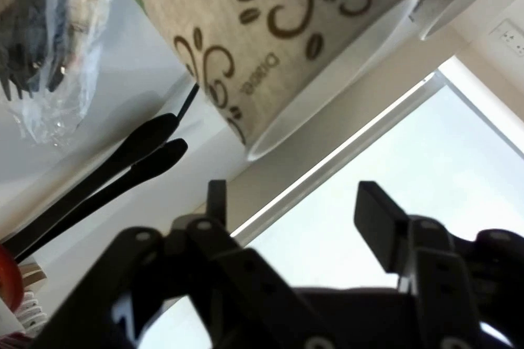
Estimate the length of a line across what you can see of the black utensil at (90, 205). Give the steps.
Actual span: about 17.4 cm
Edges: (39, 238), (186, 144)
Apparent span = sqrt((186 - 39)^2 + (238 - 144)^2) = 174 px
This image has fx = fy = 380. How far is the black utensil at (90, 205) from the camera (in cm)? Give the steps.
Depth = focal length * actual span / apparent span = 380 * 17.4 / 174 = 38.0 cm
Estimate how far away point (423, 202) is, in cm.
107.8
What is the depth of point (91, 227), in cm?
52.3
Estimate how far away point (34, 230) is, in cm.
35.3
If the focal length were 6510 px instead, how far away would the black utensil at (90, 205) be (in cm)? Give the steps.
Depth = focal length * actual span / apparent span = 6510 * 17.4 / 174 = 651.0 cm
